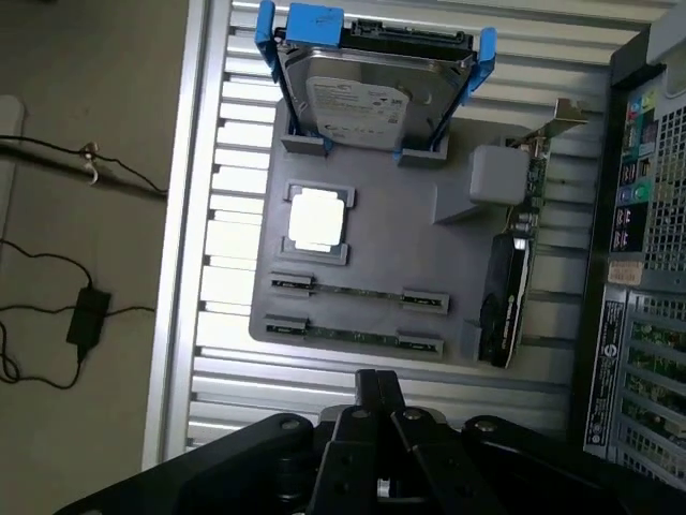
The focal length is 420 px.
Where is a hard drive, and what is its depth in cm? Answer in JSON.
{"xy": [370, 85], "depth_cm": 23.3}
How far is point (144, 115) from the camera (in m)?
1.229
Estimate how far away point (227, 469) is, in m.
0.087
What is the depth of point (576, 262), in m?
0.360
